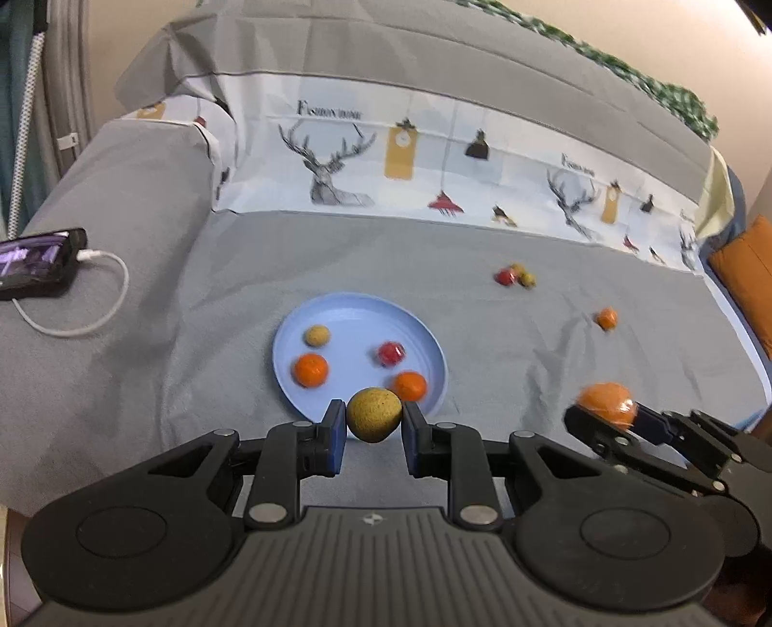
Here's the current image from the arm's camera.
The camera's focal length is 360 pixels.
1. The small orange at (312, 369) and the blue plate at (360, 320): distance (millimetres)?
108 millimetres
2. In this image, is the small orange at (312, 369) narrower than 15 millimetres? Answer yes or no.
no
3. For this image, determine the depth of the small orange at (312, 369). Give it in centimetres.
37.0 centimetres
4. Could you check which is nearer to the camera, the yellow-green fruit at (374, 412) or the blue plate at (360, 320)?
the yellow-green fruit
